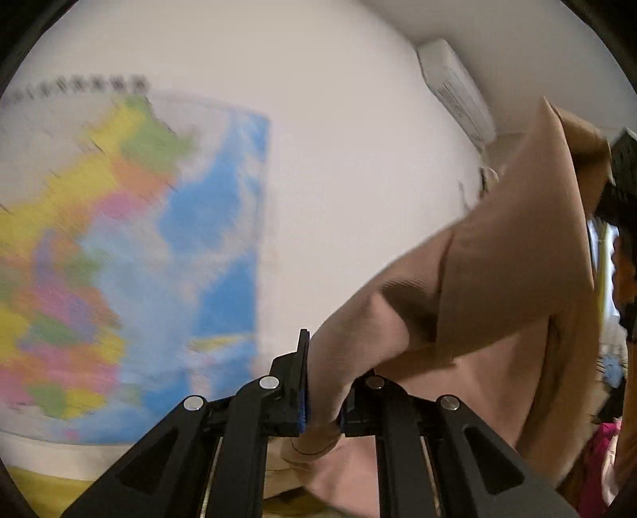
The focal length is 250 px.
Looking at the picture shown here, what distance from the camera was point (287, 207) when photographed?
17.60 inches

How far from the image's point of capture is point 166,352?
0.317m

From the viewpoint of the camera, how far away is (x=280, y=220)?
1.444ft

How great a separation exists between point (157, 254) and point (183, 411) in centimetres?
33.0

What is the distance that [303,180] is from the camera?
1.527 feet

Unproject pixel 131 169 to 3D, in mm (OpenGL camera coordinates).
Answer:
(-288, 154, -275)

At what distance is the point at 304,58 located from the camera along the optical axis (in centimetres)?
45.4

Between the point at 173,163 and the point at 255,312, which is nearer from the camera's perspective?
the point at 173,163

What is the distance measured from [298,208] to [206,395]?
38.3 cm

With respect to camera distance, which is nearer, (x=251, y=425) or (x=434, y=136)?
(x=251, y=425)

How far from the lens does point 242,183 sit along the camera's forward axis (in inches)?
15.42

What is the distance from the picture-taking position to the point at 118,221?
0.889 ft

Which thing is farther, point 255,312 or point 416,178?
point 416,178

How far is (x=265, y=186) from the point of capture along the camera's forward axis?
16.47 inches

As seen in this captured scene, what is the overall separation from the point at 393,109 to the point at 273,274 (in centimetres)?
66.7

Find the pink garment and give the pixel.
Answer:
[498,287]

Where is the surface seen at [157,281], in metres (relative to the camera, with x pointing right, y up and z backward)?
(-0.243, -0.018, -0.314)

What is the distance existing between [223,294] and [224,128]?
0.291 meters
